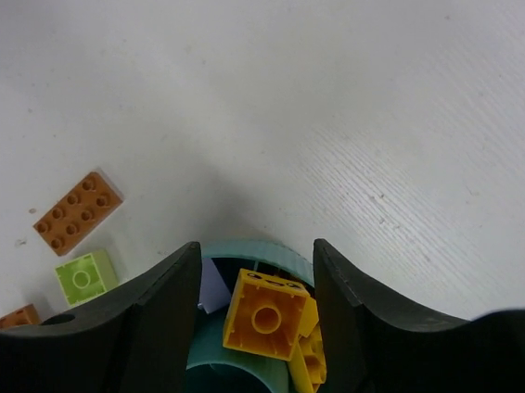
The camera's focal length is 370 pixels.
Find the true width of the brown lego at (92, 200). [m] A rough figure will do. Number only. 0.03
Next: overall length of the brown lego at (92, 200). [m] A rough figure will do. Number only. 0.06
